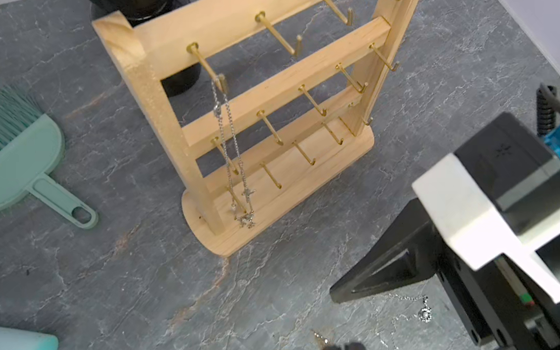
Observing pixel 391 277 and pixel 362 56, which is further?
pixel 362 56

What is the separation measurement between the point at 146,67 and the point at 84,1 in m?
0.462

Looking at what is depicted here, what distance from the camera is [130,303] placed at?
1.279 ft

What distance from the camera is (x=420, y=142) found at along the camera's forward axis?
1.533 feet

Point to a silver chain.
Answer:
(233,132)

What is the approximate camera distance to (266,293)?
1.288 ft

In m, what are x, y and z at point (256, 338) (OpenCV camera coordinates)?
(-0.021, 0.162, 0.377)

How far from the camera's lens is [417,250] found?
0.169m

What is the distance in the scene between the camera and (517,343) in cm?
13.4

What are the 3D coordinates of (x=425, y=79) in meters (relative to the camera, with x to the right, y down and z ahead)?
(0.229, -0.140, 0.509)

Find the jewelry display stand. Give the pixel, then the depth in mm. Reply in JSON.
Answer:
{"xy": [227, 15], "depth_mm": 182}

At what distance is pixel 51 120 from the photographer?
0.456 m

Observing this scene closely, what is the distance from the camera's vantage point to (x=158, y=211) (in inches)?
16.74

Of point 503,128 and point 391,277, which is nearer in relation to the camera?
point 503,128

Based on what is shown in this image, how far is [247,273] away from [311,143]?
16.7 centimetres

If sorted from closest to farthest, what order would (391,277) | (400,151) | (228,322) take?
(391,277) → (228,322) → (400,151)

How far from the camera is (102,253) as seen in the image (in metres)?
0.409

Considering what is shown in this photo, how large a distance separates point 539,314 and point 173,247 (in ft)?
1.171

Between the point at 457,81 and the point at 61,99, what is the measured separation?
551 millimetres
